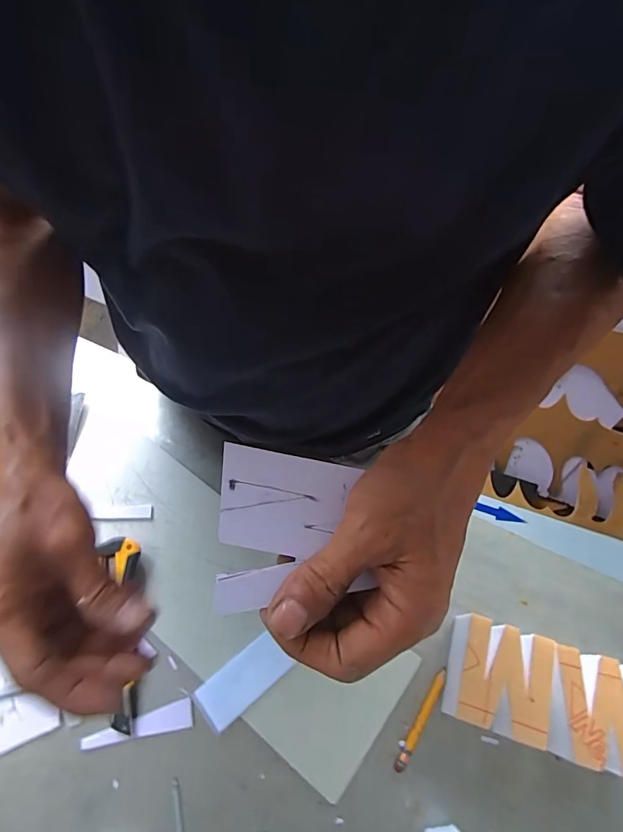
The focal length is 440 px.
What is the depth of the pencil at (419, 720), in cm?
38.4
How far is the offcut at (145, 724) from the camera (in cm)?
38.7
